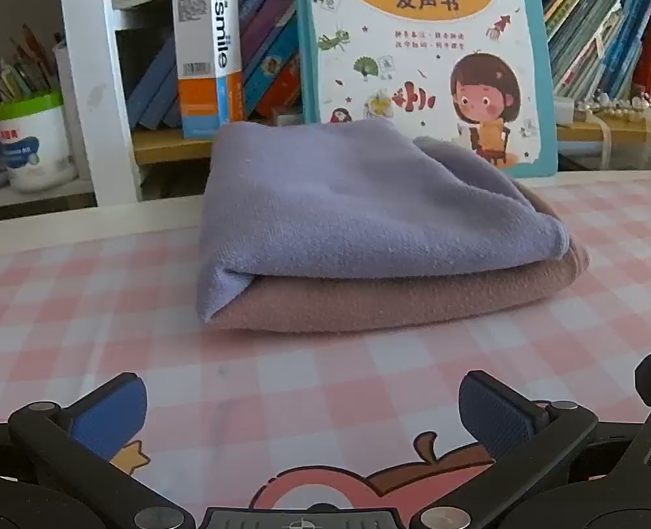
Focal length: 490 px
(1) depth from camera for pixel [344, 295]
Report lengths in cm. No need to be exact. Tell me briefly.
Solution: In camera coordinates, pixel [344, 295] has a depth of 22 cm.
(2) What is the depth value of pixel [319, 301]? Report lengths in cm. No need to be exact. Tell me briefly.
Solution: Measured from the camera, pixel [319, 301] is 22 cm away.
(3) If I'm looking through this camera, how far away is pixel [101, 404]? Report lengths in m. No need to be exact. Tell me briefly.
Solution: The distance from the camera to pixel [101, 404] is 0.10 m.
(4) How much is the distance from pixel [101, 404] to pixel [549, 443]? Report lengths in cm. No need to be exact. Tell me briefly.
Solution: The Euclidean distance from pixel [101, 404] to pixel [549, 443] measures 10 cm.
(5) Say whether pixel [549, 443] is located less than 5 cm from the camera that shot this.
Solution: No
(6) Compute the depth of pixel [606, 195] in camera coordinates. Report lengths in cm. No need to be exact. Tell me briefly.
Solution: In this image, the depth of pixel [606, 195] is roughly 39 cm.
